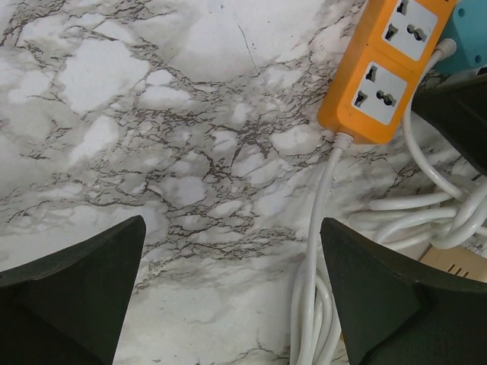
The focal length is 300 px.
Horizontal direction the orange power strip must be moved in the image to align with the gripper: left.
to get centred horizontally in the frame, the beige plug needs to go left.
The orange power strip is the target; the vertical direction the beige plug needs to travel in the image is up.
